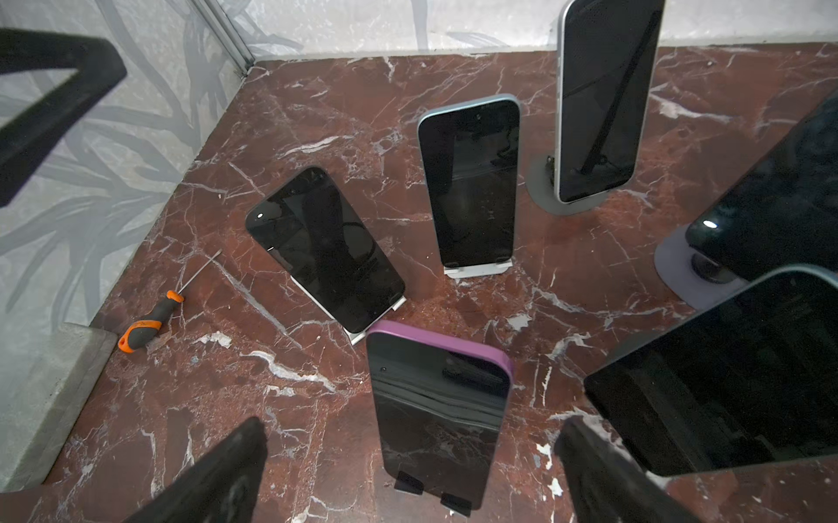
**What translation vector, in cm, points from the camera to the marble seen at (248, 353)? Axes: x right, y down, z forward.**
(-18.2, 9.5, 33.4)

